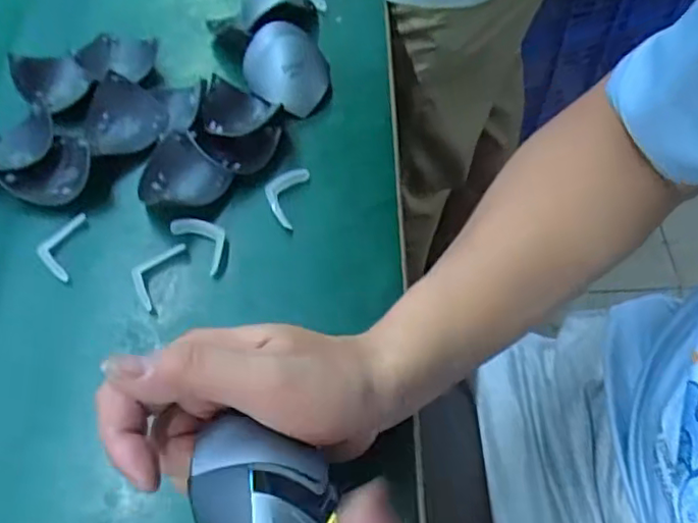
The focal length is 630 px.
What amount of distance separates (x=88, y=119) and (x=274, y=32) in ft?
0.499

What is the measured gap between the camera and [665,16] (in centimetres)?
103.7

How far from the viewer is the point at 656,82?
0.310 meters

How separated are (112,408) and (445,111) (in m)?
0.474

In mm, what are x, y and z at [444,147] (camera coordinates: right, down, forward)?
(107, -128, 701)

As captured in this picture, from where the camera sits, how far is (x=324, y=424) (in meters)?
0.264

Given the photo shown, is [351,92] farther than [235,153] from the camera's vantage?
Yes

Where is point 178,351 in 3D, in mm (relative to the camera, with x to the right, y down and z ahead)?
(-66, 35, 245)

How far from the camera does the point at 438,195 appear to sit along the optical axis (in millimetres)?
784

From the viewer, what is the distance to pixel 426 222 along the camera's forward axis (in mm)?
805

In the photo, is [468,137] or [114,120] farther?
[468,137]

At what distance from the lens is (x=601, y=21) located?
0.991 m

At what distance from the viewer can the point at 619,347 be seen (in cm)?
45.8

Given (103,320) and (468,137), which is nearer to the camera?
(103,320)

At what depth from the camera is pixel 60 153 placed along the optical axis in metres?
0.443

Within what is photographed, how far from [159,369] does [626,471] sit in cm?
29.8

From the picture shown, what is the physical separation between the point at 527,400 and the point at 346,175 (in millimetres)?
211

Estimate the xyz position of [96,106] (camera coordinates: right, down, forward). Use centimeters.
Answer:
(-18.5, -11.4, 46.5)

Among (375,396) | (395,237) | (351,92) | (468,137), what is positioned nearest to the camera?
(375,396)

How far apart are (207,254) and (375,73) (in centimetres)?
19.6

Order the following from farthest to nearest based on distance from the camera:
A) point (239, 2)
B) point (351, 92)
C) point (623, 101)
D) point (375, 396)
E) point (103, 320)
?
point (239, 2) > point (351, 92) > point (103, 320) > point (623, 101) > point (375, 396)

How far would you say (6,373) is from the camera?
38.7 centimetres

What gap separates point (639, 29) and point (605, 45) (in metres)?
0.061
